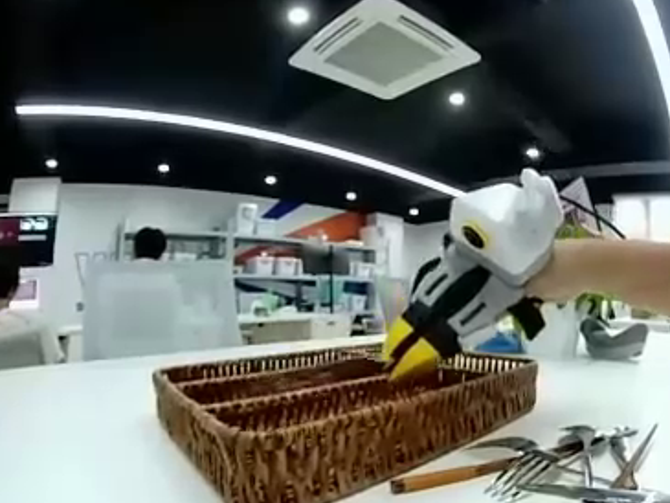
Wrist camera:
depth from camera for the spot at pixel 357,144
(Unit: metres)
4.04
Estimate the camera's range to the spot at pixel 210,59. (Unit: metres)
2.55
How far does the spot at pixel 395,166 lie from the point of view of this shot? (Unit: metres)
4.33
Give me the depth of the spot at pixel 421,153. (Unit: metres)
4.22
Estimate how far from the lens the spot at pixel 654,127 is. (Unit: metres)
2.68
